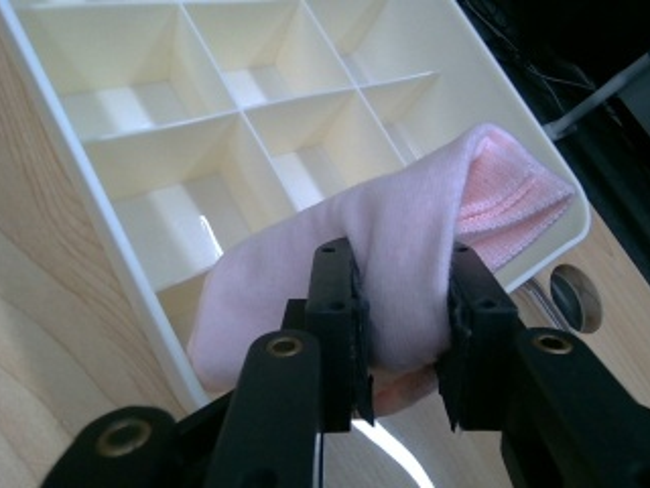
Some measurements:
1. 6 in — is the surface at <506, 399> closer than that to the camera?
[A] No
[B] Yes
[B] Yes
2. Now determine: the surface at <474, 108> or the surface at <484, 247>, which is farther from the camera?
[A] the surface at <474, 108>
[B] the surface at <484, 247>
[A] the surface at <474, 108>
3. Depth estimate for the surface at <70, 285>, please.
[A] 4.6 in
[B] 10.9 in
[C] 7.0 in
[C] 7.0 in
